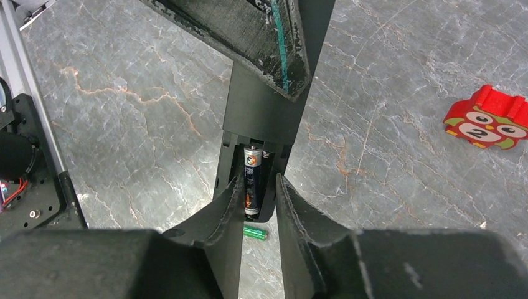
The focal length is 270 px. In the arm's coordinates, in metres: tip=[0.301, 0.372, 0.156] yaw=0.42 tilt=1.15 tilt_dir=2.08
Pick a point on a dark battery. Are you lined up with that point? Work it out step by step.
Dark battery: pixel (251, 152)
Where the gripper would land if lowered vertically: (260, 181)
Offset right in the picture ≈ -0.002 m
Offset up in the picture ≈ 0.013 m
Picture right, in the arm's axes = (cos(yaw), sin(yaw)) = (cos(0.42), sin(0.42)) = (0.913, 0.408)
Picture up, in the arm's axes = (-sin(yaw), cos(yaw)) = (-0.408, 0.913)
Move = offset right × picture right + offset up × picture up = -0.002 × (0.913, 0.408) + 0.013 × (-0.408, 0.913) = (-0.007, 0.011) m
New position = tip + move = (0.301, 0.372) + (-0.007, 0.011) = (0.294, 0.383) m
Distance to move = √((-0.007)² + 0.011²) = 0.013 m
Lined up (within 0.02 m)? 0.013 < 0.02, so yes
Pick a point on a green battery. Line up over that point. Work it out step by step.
Green battery: pixel (255, 233)
Where the gripper would land if lowered vertically: (260, 181)
Offset right in the picture ≈ -0.035 m
Offset up in the picture ≈ -0.034 m
Picture right, in the arm's axes = (cos(yaw), sin(yaw)) = (cos(0.42), sin(0.42)) = (0.913, 0.408)
Picture up, in the arm's axes = (-sin(yaw), cos(yaw)) = (-0.408, 0.913)
Move = offset right × picture right + offset up × picture up = -0.035 × (0.913, 0.408) + (-0.034) × (-0.408, 0.913) = (-0.018, -0.045) m
New position = tip + move = (0.301, 0.372) + (-0.018, -0.045) = (0.283, 0.327) m
Distance to move = √((-0.018)² + (-0.045)²) = 0.048 m
Lined up to begin with (within 0.02 m)? 0.048 ≥ 0.02, so no
